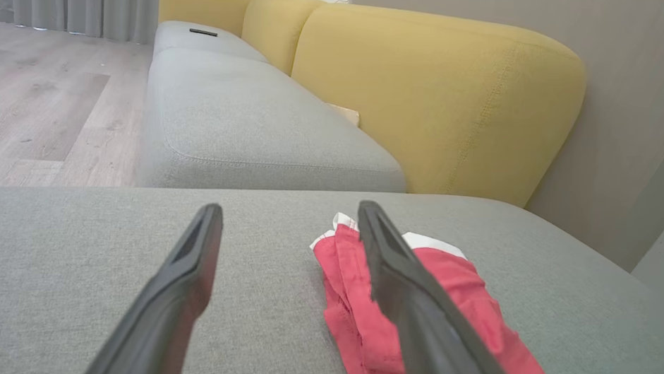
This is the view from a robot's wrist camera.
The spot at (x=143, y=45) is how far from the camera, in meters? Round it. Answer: Somewhere near 2.98 m.
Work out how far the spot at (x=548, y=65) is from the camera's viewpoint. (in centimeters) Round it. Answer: Roughly 74 cm from the viewpoint.
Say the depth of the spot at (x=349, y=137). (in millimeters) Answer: It's 856 mm away.
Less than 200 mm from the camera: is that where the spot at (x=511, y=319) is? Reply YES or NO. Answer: NO
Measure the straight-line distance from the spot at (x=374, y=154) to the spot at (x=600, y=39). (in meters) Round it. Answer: 0.57 m or so.
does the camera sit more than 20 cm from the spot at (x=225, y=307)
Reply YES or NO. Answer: YES
